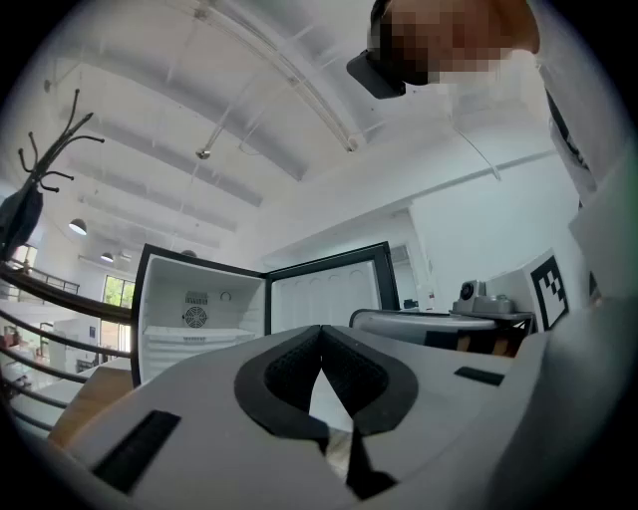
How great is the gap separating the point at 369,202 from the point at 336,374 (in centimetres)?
246.6

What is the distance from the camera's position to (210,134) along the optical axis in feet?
5.443

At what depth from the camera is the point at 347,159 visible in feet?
8.528

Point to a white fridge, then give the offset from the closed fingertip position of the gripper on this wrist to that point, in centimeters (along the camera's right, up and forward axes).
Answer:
[194, 320], offset (-55.4, -23.2, 40.5)

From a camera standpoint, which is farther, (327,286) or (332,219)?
(332,219)

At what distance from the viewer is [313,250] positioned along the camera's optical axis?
3.131 metres

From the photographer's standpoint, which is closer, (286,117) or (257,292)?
(257,292)

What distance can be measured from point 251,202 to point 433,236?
12.274 ft

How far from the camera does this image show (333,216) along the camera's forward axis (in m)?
2.569

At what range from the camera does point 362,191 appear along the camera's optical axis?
2338 millimetres

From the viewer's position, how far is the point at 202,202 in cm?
301.2

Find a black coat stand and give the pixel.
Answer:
[40,170]

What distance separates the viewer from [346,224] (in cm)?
249.8

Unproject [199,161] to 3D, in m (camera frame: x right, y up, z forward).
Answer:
(-2.249, 1.749, 2.102)

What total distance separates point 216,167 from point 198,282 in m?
3.013

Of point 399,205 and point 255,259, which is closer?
point 399,205

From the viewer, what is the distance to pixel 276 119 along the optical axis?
1.864 metres

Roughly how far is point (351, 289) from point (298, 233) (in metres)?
2.623

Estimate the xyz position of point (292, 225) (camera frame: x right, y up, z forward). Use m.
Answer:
(-0.571, 0.612, 3.055)
